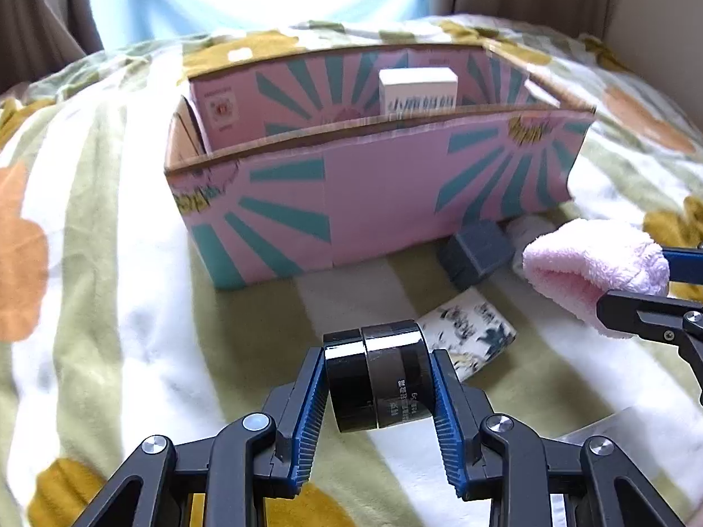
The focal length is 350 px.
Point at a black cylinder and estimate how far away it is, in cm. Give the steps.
Position in the image: (376, 367)
Endpoints: (328, 384), (430, 368)
Size in pixels = √((430 - 328)² + (384 - 368)²) = 103 px
True size ≈ 3.2 cm
Depth = focal length × true size / size in pixels = 350 × 3.2 / 103 = 10.9 cm
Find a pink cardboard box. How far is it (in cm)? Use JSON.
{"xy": [288, 176], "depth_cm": 17.4}
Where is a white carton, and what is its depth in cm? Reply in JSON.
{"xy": [407, 90], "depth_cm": 26.3}
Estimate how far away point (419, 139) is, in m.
0.186
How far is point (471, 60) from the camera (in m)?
0.328
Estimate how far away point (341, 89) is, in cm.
30.6
